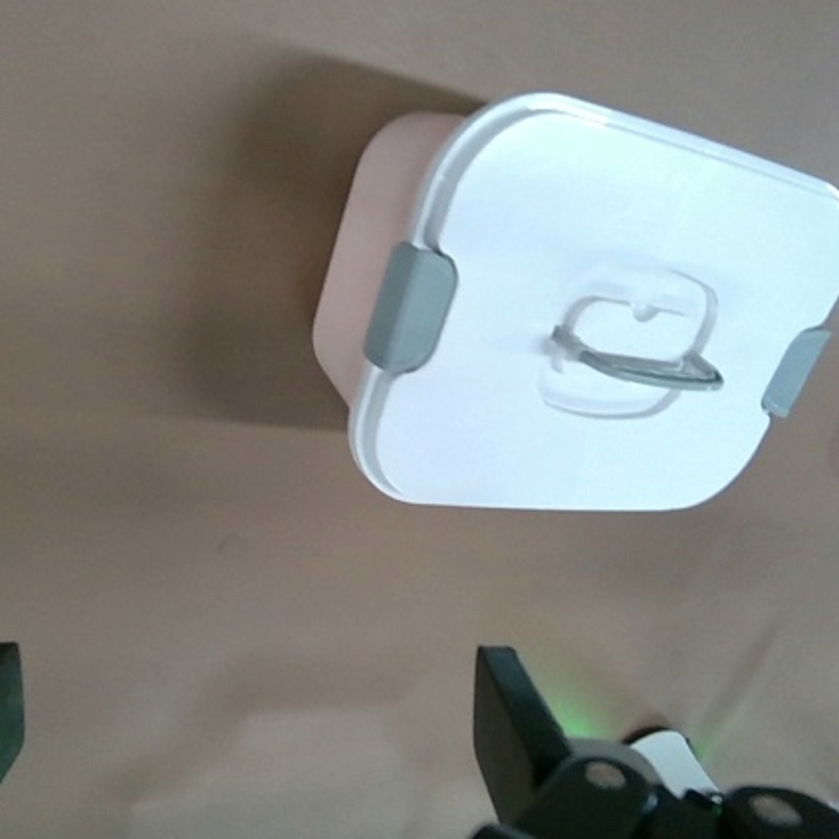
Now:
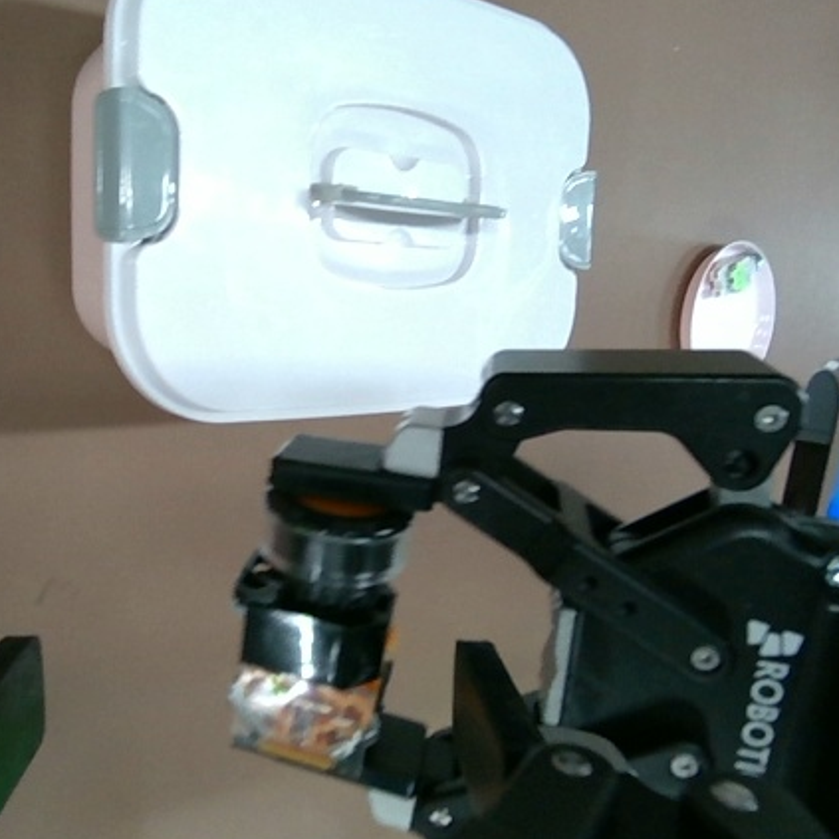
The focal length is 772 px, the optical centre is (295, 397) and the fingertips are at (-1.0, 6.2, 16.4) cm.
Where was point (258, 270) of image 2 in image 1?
[485, 396]
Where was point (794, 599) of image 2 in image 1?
out of view
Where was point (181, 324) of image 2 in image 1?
[408, 435]
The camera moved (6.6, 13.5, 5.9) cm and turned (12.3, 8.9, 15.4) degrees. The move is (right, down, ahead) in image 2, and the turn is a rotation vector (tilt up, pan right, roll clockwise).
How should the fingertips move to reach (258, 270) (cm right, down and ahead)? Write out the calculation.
In image 1: (485, 396)
Lens distortion: small
Corrected for the turn = (485, 396) rotated by (-12.3, -8.9, -15.4) degrees = (380, 526)
Parallax in y = 526 - 270 = 256 px
Pixels from centre = 526 - 397 = 129 px
Depth = (focal length * move down - pixels from centre * move ahead) / parallax = (772 * 13.5 - 129 * 5.9) / 256 = (10422 - 761.1) / 256 = 9660.9 / 256 = 37.7 cm
Right of the camera = (x - centre x) * depth / focal length = (258 - 295) * 37.7 / 772 = -1.8 cm
Down from the camera = (y - centre y) * depth / focal length = (270 - 397) * 37.7 / 772 = -6.2 cm
Offset = (right, down, depth) - fingertips = (-1.8, -6.2, 37.7) - (-1.0, 6.2, 16.4) = (-0.8, -12.4, 21.3) cm
Between the fingers? no
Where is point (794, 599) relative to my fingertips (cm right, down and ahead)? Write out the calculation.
In image 1: out of view, so can't triangulate
Estimated depth ~ 16.1 cm
Right of the camera = (x - centre x) * depth / focal length = (794 - 295) * 16.1 / 772 = 10.4 cm
Down from the camera = (y - centre y) * depth / focal length = (599 - 397) * 16.1 / 772 = 4.2 cm
Offset = (right, down, depth) - fingertips = (10.4, 4.2, 16.1) - (-1.0, 6.2, 16.4) = (11.4, -2.0, -0.3) cm
Between the fingers? no
